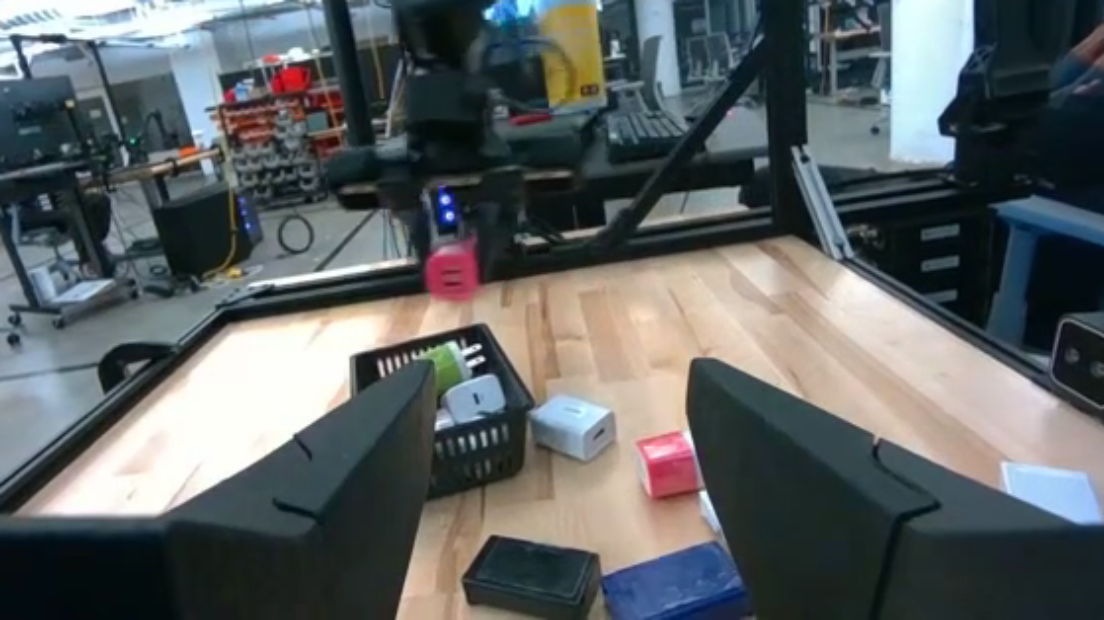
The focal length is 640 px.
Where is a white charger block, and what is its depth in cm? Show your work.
Location: (573, 423)
Edges: (562, 453), (581, 401)
Size in the image = √((581 − 562)² + (453 − 401)²) = 55 px
True size ≈ 3.7 cm
Distance from the camera = focal length × true size / size in the image = 640 × 3.7 / 55 = 43.1 cm
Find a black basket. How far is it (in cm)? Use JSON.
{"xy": [476, 459], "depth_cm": 39.4}
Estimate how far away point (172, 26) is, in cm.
436.3
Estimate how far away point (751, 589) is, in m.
0.085
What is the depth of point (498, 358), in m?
0.474
